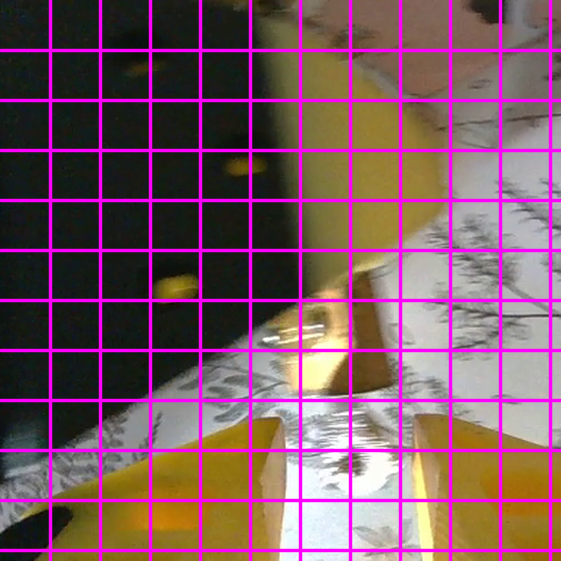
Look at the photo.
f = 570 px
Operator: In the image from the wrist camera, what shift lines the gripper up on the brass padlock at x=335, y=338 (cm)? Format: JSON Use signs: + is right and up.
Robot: {"right_cm": -0.2, "up_cm": 1.8}
